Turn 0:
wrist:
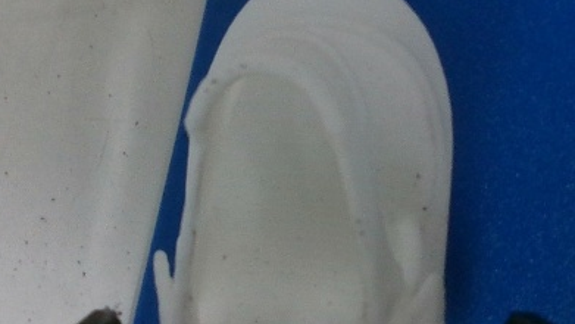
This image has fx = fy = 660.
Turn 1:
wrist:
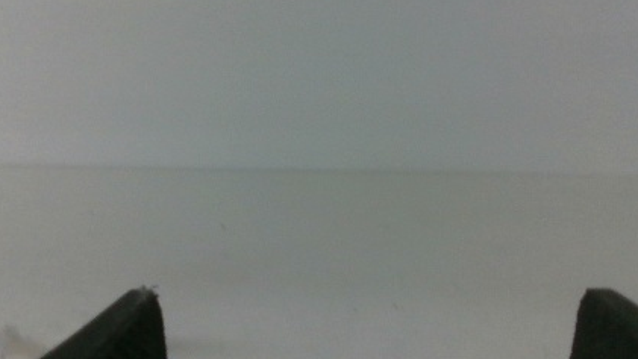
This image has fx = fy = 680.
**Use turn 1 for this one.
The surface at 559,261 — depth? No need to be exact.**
Roughly 508 millimeters from the viewpoint.

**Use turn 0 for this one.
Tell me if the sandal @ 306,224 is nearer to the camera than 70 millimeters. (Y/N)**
N

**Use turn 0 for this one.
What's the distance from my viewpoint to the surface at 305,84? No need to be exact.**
Roughly 127 millimeters.

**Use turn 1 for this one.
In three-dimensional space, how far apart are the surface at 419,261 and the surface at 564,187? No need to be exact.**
That's roughly 174 millimeters.

